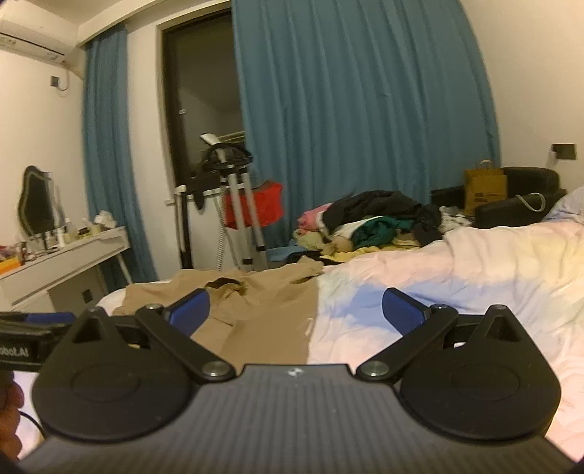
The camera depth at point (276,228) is 1.61 meters.
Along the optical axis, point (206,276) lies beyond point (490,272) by 0.21 meters.
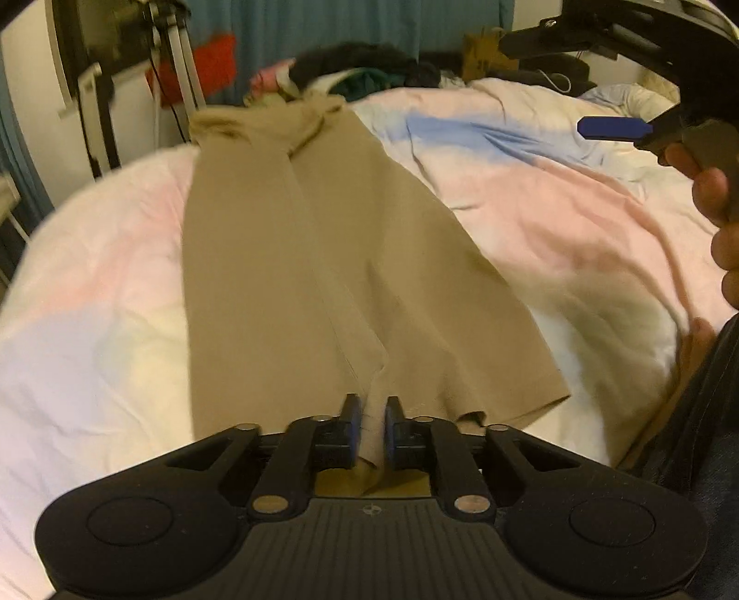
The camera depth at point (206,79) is 0.86 meters.
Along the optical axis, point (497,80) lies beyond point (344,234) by 0.36 meters.
